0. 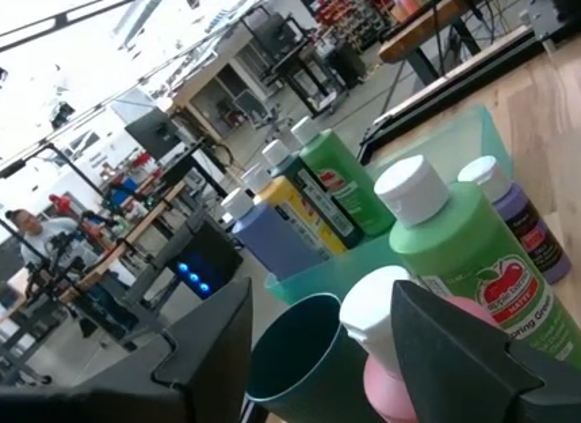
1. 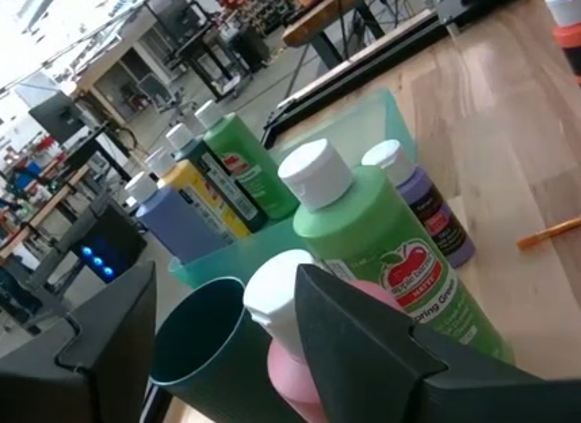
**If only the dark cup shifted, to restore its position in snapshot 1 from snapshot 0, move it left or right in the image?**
Left.

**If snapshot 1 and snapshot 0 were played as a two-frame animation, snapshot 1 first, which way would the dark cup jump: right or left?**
Right.

